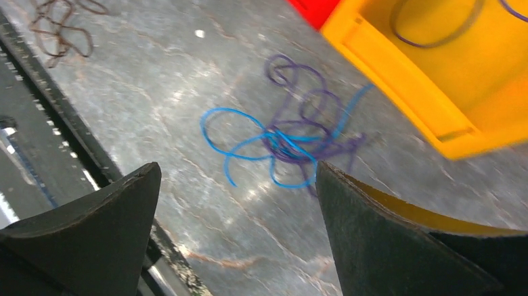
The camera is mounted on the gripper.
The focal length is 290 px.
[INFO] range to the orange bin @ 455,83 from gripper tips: 17.2cm
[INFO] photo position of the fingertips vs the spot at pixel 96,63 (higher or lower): lower
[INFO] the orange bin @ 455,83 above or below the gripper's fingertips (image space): above
